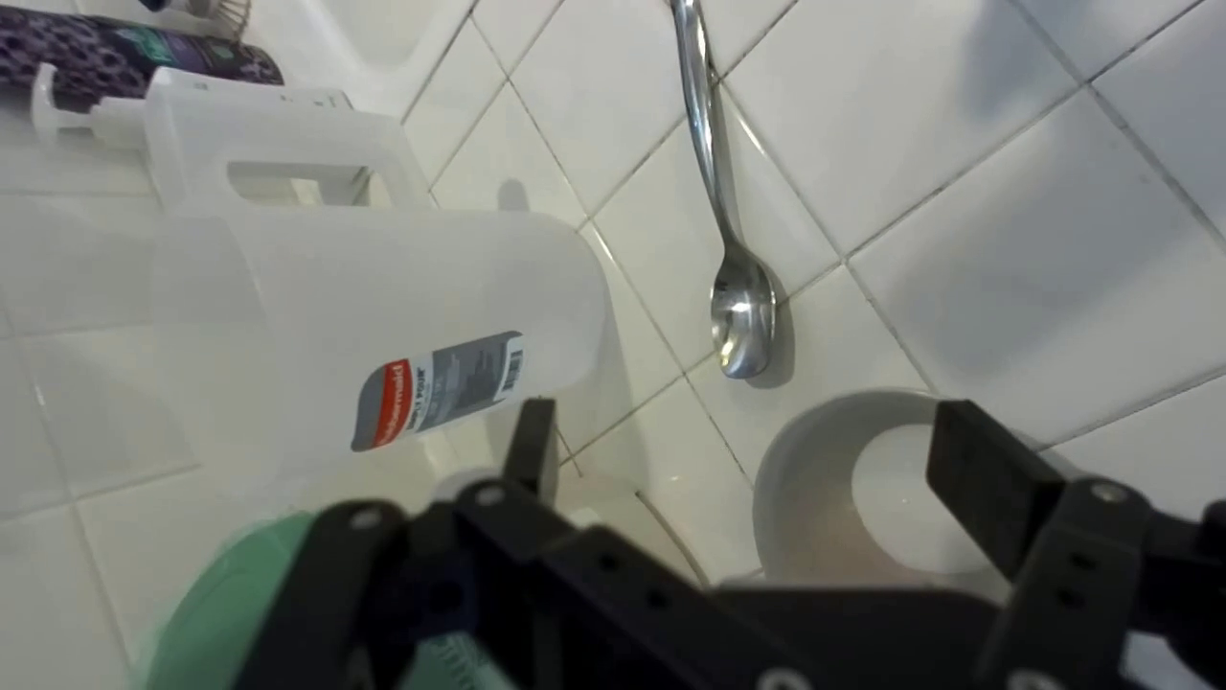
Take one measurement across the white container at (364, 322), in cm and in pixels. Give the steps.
Real span: about 22.7 cm
Opposite edges: (154, 295), (602, 276)
Apparent span = sqrt((602 - 154)^2 + (295 - 276)^2) = 448 px
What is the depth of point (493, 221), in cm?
40.0
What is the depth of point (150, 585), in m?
0.402
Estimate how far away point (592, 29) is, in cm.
39.8
